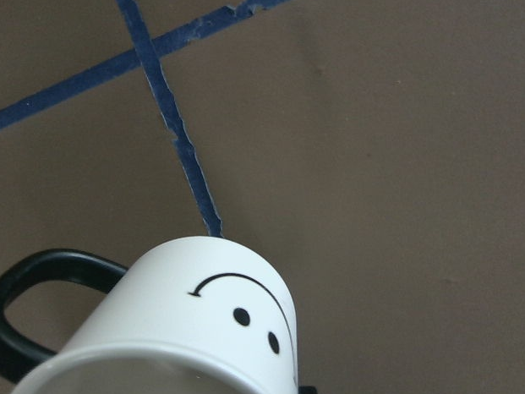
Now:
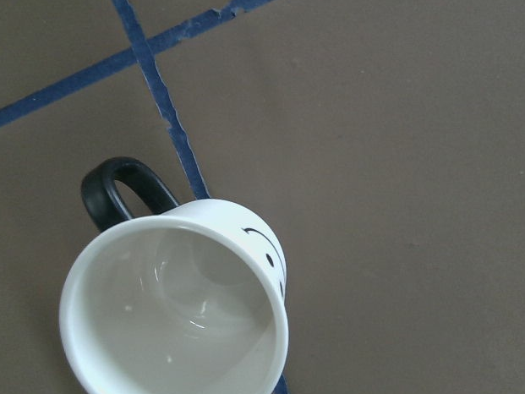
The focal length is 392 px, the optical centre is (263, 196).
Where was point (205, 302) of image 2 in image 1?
hidden
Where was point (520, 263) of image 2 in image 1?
out of view
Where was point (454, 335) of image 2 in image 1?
[492, 385]
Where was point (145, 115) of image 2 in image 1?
[149, 125]
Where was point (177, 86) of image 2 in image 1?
[184, 93]
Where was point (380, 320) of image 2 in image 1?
[407, 363]
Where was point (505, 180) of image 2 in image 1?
out of view
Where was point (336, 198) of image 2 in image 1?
[362, 225]
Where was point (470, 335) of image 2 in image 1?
[511, 386]
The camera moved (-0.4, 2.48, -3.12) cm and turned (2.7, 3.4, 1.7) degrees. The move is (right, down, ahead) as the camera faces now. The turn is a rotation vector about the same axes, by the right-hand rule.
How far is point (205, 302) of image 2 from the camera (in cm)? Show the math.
In image 1: hidden, so can't triangulate
Depth by eye ≈ 23.2 cm
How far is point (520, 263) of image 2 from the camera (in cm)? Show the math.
In image 1: out of view, so can't triangulate
Depth by eye ≈ 25.4 cm
